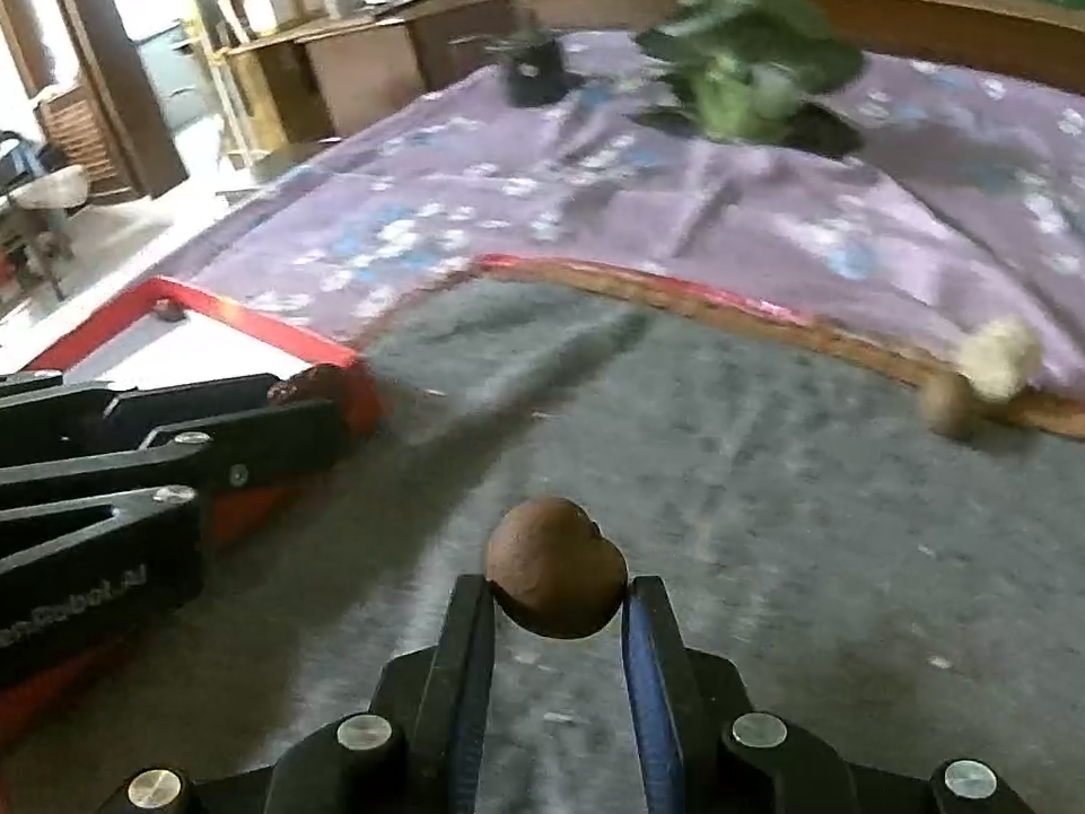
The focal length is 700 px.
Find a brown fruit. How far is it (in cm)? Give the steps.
Pixel: (553, 570)
Edges: (505, 516), (602, 627)
Apparent size = sqrt((602 - 505)^2 + (627 - 516)^2) = 147 px
Actual size: about 2.5 cm
Depth = focal length * actual size / apparent size = 700 * 2.5 / 147 = 11.9 cm
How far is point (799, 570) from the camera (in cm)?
20.2
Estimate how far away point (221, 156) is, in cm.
218.4
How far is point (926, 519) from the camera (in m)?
0.203
